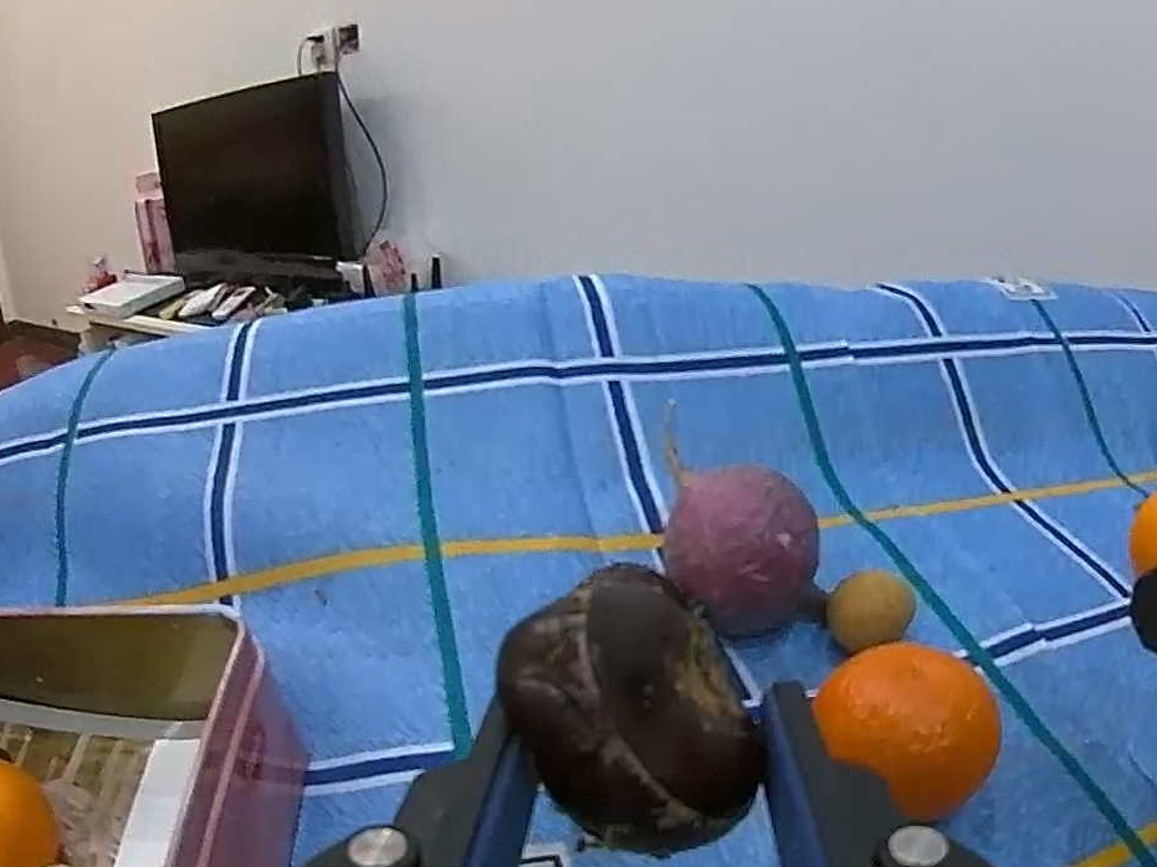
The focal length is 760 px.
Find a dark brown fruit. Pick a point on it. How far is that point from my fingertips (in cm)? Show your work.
Where the fingertips would meet: pixel (650, 711), depth ~ 13.1 cm
Dark brown fruit: pixel (619, 697), depth ~ 9.6 cm
Ahead = object depth - fingertip depth = 9.6 - 13.1 = -3.5 cm
Right of the fingertips ~ -0.4 cm
Down from the fingertips ~ -1.1 cm
Straight-line distance = sqrt(ahead**2 + right**2 + down**2) = sqrt((-3.5)**2 + (-0.4)**2 + (-1.1)**2) = 3.7 cm
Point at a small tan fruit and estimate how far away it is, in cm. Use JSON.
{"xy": [868, 608], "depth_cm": 21.6}
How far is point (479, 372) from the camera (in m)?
0.292
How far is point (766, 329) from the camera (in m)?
0.318
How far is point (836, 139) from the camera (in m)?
1.126
